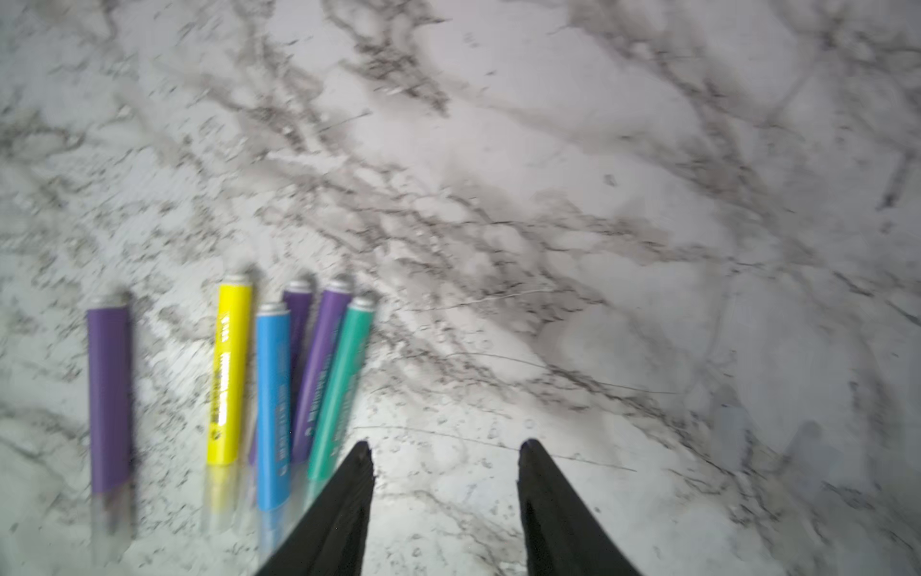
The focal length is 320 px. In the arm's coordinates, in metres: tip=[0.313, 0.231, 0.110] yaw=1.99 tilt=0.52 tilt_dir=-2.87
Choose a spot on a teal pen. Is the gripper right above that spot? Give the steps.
Teal pen: at (360, 315)
Going straight down, the gripper lands at: (436, 377)
Gap right in the image ≈ -0.044 m
Gap up in the image ≈ 0.036 m
Image right, in the arm's axes = (cos(yaw), sin(yaw)) = (cos(1.99), sin(1.99)) = (-0.407, 0.913)
Image up, in the arm's axes = (-sin(yaw), cos(yaw)) = (-0.913, -0.407)
Move = gap right * image right + gap up * image up = -0.044 * (-0.407, 0.913) + 0.036 * (-0.913, -0.407) = (-0.015, -0.055) m
Target = tip + move = (0.313, 0.231) + (-0.015, -0.055) = (0.298, 0.176) m
Distance to move = sqrt((-0.015)^2 + (-0.055)^2) = 0.057 m
Lined up (within 0.02 m)? 0.057 >= 0.02, so no
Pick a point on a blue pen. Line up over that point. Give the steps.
Blue pen: at (273, 318)
Going straight down, the gripper lands at: (436, 377)
Gap right in the image ≈ -0.086 m
Gap up in the image ≈ 0.035 m
Image right, in the arm's axes = (cos(yaw), sin(yaw)) = (cos(1.99), sin(1.99)) = (-0.407, 0.913)
Image up, in the arm's axes = (-sin(yaw), cos(yaw)) = (-0.913, -0.407)
Move = gap right * image right + gap up * image up = -0.086 * (-0.407, 0.913) + 0.035 * (-0.913, -0.407) = (0.003, -0.093) m
Target = tip + move = (0.313, 0.231) + (0.003, -0.093) = (0.316, 0.138) m
Distance to move = sqrt(0.003^2 + (-0.093)^2) = 0.093 m
Lined up already (within 0.02 m)? 0.093 >= 0.02, so no
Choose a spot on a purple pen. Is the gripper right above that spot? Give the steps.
Purple pen: at (107, 315)
Going straight down, the gripper lands at: (436, 377)
Gap right in the image ≈ -0.182 m
Gap up in the image ≈ 0.036 m
Image right, in the arm's axes = (cos(yaw), sin(yaw)) = (cos(1.99), sin(1.99)) = (-0.407, 0.913)
Image up, in the arm's axes = (-sin(yaw), cos(yaw)) = (-0.913, -0.407)
Move = gap right * image right + gap up * image up = -0.182 * (-0.407, 0.913) + 0.036 * (-0.913, -0.407) = (0.041, -0.181) m
Target = tip + move = (0.313, 0.231) + (0.041, -0.181) = (0.354, 0.050) m
Distance to move = sqrt(0.041^2 + (-0.181)^2) = 0.186 m
Lined up (within 0.02 m)? 0.186 >= 0.02, so no
